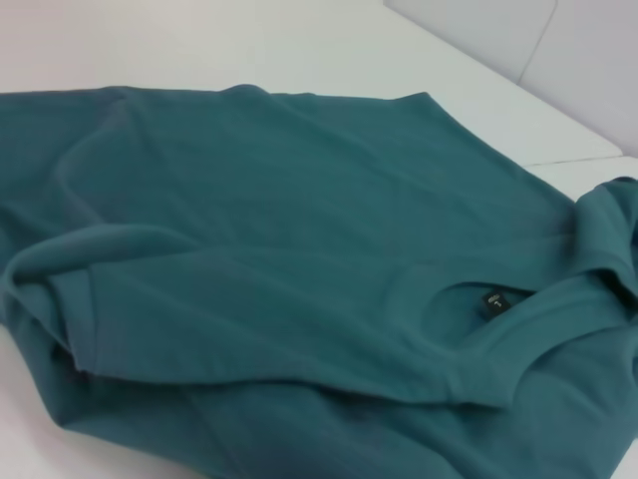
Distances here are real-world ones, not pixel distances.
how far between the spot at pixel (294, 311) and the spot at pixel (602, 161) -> It comes to 53.7 centimetres.
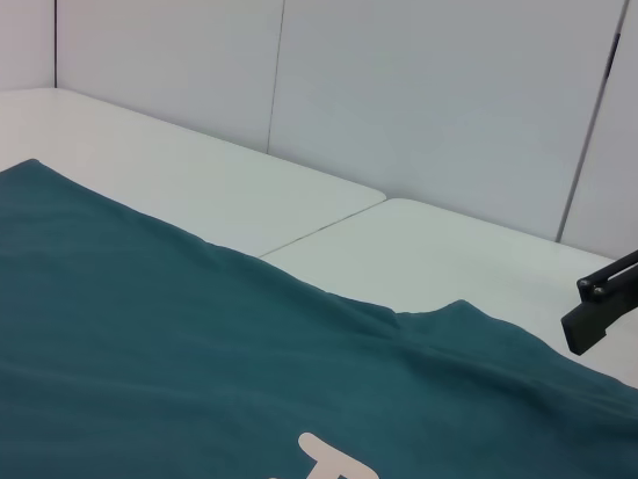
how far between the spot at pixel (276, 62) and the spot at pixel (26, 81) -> It comes to 40.7 centimetres.
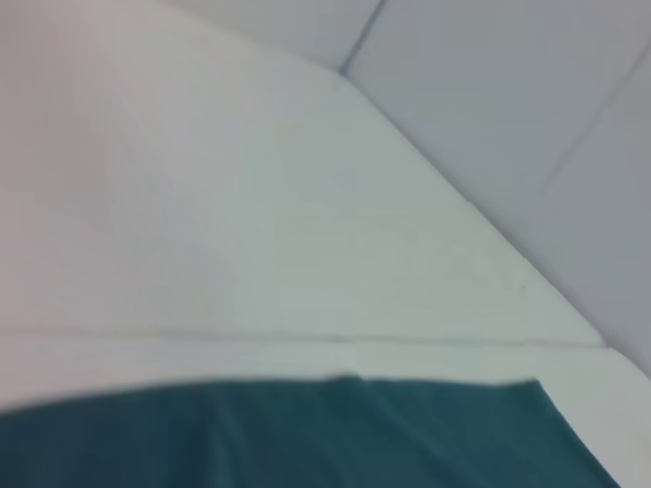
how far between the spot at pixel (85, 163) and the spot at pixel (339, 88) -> It comes to 64.0 centimetres.
